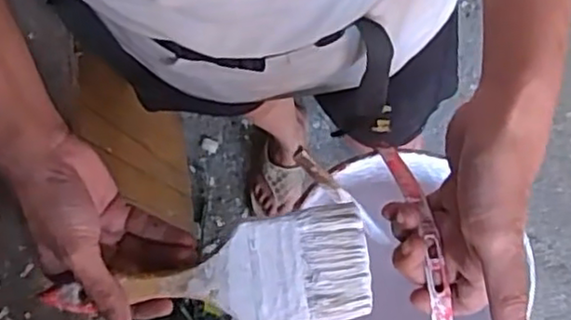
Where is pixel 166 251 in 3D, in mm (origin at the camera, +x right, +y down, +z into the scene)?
(-79, 61, 448)

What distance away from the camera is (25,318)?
487mm

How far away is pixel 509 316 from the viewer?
0.30 m

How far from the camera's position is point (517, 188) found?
0.30 meters

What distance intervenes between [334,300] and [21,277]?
9.07 inches

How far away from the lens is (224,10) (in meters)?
0.34

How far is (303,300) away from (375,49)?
168 mm

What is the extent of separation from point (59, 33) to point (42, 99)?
0.11 metres

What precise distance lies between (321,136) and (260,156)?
0.466ft

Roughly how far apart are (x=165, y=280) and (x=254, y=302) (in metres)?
0.06

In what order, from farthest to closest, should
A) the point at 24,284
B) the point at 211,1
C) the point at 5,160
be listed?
the point at 24,284 > the point at 5,160 > the point at 211,1

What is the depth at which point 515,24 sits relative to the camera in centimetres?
31.7

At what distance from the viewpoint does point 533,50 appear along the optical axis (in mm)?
305

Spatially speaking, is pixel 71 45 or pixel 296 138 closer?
pixel 71 45

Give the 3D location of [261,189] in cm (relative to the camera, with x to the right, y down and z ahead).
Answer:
(-4.8, 5.8, 132.8)

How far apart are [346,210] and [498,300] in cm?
15.5

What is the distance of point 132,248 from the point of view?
17.91 inches

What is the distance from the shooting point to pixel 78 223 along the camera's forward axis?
15.77 inches

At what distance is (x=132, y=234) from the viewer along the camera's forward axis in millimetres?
454

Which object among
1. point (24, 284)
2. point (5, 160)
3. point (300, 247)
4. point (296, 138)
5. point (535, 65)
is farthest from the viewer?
point (296, 138)

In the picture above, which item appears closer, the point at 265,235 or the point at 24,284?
the point at 265,235

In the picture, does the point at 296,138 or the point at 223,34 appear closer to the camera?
the point at 223,34

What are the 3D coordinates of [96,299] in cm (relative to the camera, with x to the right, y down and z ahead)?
(-11.3, 8.3, 40.4)
